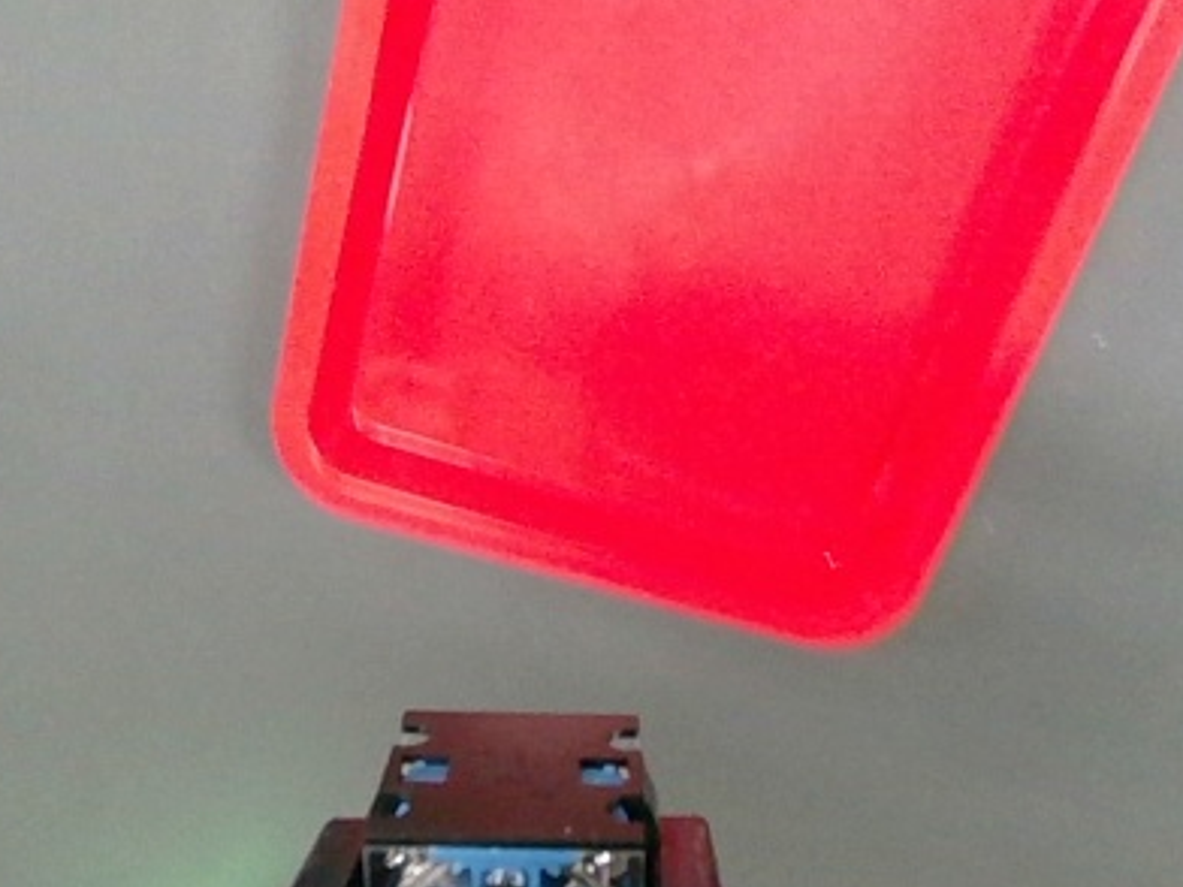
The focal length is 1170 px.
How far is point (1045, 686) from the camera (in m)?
0.51
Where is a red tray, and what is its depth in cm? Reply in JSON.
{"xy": [752, 70], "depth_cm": 40.8}
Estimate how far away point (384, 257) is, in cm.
44.7
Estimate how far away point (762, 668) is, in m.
0.51
